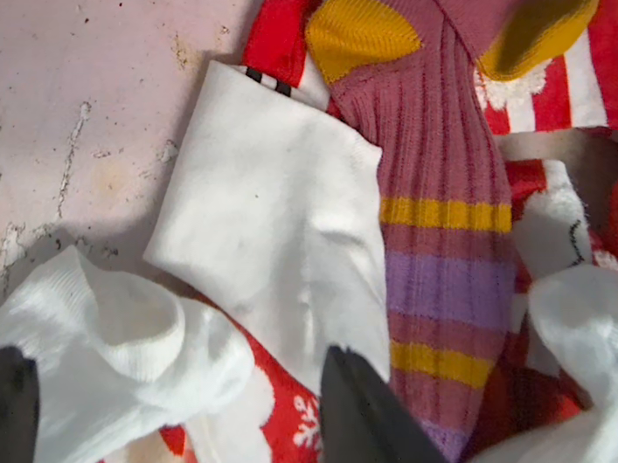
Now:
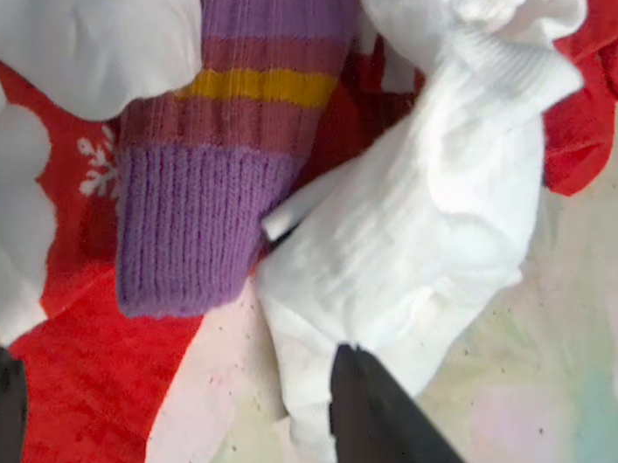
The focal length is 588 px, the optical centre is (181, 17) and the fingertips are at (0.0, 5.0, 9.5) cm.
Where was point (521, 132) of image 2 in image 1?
out of view
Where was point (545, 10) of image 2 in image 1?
out of view
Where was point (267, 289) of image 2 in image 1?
out of view
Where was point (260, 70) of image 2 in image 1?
[434, 348]
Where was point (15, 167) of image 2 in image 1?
[245, 416]
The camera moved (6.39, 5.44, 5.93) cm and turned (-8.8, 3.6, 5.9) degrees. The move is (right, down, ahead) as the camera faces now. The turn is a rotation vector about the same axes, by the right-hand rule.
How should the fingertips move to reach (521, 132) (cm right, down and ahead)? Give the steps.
Same point in image 1: out of view, so can't triangulate
Depth by eye ~ 13.7 cm
Right of the camera ~ 8.0 cm
Down from the camera ~ 2.5 cm
From the fingertips = (right, down, depth) - fingertips = (8.0, 2.5, 13.7) - (0.0, 5.0, 9.5) = (8.0, -2.5, 4.2) cm
Between the fingers? no
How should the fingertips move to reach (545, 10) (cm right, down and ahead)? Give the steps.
Same point in image 1: out of view, so can't triangulate
Depth by eye ~ 15.6 cm
Right of the camera = (x - centre x) * depth / focal length = (545 - 181) * 15.6 / 588 = 9.7 cm
Down from the camera = (y - centre y) * depth / focal length = (10 - 17) * 15.6 / 588 = -0.2 cm
From the fingertips = (right, down, depth) - fingertips = (9.7, -0.2, 15.6) - (0.0, 5.0, 9.5) = (9.7, -5.2, 6.1) cm
Between the fingers? no
